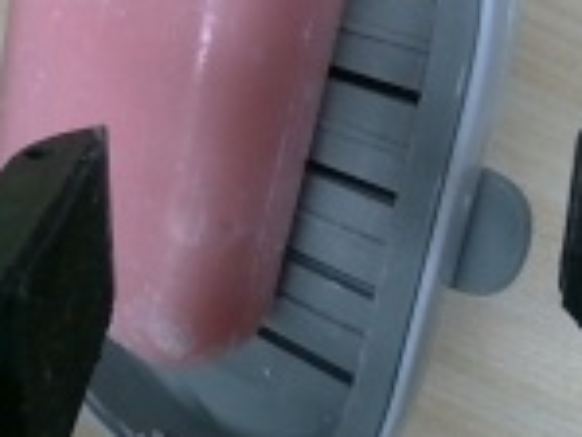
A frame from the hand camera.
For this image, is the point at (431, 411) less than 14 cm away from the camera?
no
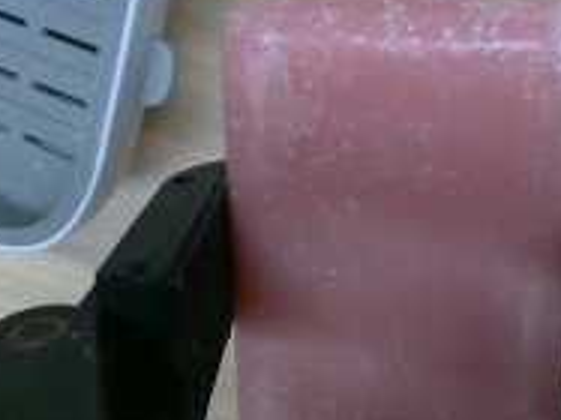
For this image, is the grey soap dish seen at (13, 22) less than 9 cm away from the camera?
no
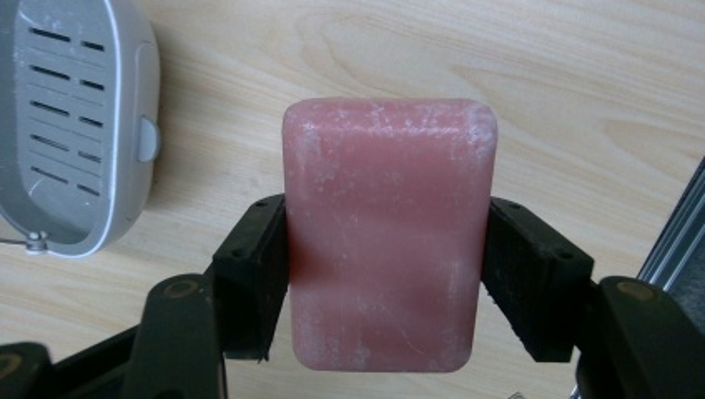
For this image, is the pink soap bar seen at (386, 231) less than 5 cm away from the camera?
no
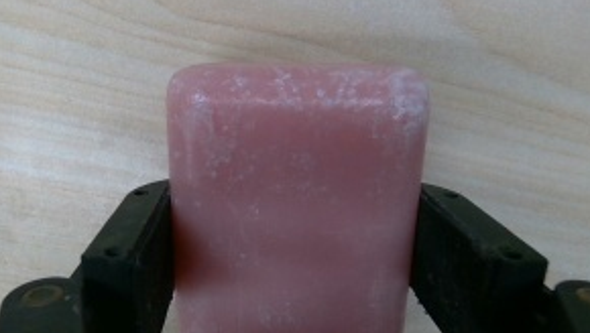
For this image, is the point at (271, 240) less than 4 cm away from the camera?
no
